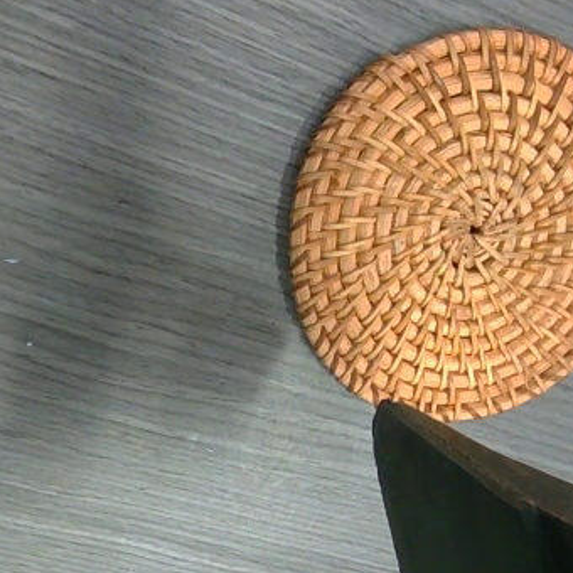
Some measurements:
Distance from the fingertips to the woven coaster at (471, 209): 9.7 centimetres.
